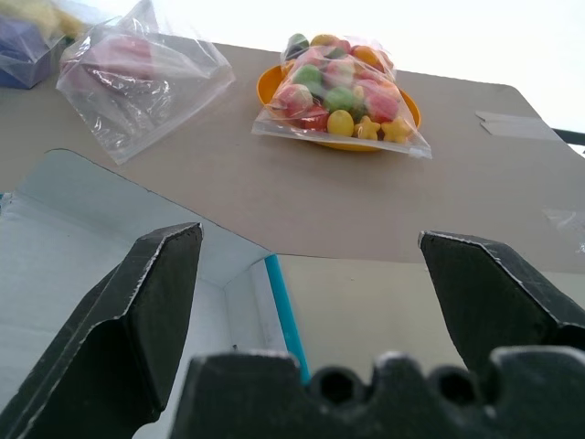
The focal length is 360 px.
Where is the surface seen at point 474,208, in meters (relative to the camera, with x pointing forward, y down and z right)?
(0.363, -0.011, 0.187)

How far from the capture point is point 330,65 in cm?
40.2

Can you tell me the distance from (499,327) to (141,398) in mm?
68

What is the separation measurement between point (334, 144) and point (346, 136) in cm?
1.5

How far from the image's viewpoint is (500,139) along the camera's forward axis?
0.491 meters

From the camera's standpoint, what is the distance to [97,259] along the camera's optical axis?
172 millimetres

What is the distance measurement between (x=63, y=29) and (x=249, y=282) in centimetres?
40.0

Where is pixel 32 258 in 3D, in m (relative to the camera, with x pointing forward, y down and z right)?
(0.149, 0.016, -0.107)

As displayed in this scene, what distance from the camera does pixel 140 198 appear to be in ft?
0.604

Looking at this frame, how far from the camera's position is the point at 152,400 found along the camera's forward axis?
6.6cm

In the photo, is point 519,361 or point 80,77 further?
point 80,77

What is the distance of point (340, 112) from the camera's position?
1.178 feet

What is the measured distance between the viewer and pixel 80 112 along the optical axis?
319mm

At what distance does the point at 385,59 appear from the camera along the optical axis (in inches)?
18.07

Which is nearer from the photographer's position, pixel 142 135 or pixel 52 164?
pixel 52 164

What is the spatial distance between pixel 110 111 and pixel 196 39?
6.05 inches

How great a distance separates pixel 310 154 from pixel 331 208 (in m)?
0.082

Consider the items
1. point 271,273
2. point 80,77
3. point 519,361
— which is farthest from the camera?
point 80,77

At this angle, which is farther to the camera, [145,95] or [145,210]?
[145,95]

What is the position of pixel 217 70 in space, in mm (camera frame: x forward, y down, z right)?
(404, -166, -81)

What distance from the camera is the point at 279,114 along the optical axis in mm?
365

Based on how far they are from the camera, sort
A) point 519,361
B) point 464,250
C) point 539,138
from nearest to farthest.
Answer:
point 519,361 → point 464,250 → point 539,138

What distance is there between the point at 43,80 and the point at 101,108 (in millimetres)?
109
